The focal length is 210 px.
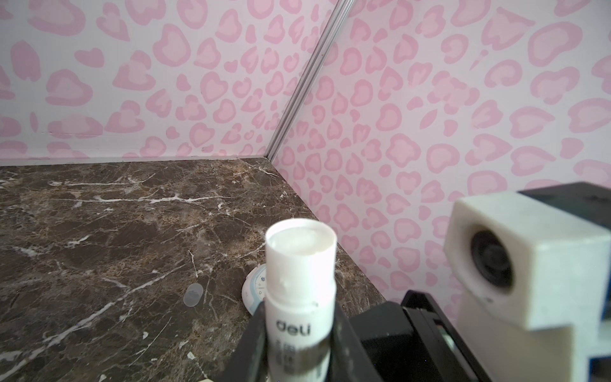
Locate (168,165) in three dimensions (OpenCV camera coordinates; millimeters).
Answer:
(-322, -59, 538)

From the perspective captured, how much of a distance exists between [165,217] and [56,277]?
0.552 ft

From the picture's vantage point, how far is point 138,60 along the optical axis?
0.412 metres

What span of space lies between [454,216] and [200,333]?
1.242 feet

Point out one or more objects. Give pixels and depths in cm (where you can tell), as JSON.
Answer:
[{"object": "uncapped glue stick", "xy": [298, 262], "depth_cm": 6.3}, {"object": "clear cap", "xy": [193, 294]}]

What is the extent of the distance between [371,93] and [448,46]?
0.195 m

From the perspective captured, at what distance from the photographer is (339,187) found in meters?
0.724

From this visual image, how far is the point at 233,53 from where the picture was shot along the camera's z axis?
52.2 centimetres

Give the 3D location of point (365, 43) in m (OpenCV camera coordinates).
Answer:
(0.197, -0.398, 0.619)

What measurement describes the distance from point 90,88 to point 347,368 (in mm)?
560

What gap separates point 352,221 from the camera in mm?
709

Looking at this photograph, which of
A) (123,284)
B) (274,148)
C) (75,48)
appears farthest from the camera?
(274,148)

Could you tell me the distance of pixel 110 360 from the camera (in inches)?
10.37

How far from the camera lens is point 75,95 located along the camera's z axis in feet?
1.257

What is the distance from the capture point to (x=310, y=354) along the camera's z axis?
7.2 centimetres

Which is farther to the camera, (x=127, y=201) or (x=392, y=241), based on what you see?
(x=392, y=241)

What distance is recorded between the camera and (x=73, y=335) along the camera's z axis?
262mm

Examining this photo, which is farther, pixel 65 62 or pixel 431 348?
pixel 65 62
